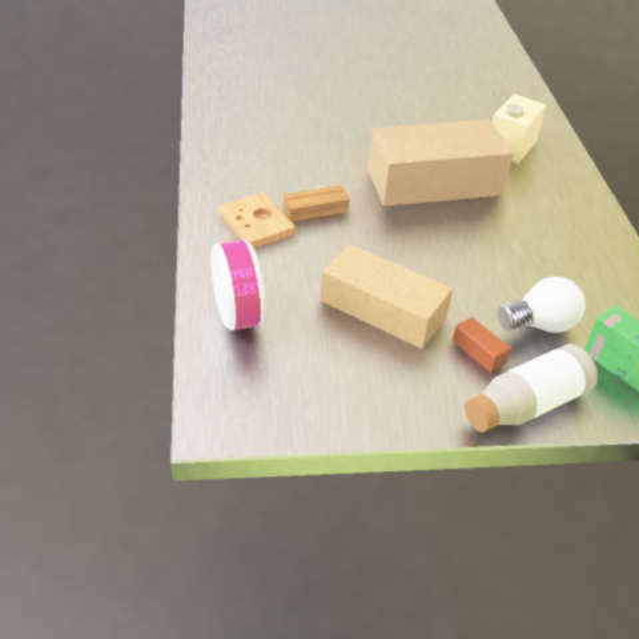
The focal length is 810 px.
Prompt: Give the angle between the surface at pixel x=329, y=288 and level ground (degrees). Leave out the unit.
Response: 90

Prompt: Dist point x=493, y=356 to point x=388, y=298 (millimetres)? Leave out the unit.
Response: 111

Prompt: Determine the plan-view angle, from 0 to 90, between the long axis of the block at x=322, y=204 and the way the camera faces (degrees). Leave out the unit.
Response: 68

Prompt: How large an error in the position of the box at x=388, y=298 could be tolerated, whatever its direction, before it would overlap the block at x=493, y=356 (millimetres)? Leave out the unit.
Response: 19

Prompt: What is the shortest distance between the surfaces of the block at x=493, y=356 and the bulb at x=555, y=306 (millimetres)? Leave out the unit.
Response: 16

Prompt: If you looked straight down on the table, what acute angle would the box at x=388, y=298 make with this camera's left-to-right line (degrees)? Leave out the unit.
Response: 33

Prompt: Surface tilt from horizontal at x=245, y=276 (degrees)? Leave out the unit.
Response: 38

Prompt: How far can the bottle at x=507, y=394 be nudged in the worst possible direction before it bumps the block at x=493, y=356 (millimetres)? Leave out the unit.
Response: 23

